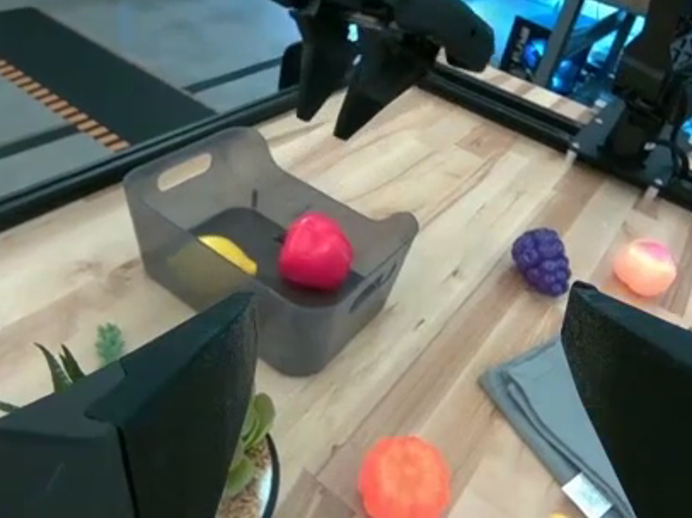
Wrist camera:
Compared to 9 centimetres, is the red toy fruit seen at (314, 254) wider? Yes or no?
no
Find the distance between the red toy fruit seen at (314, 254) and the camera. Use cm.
Around 42.8 centimetres.
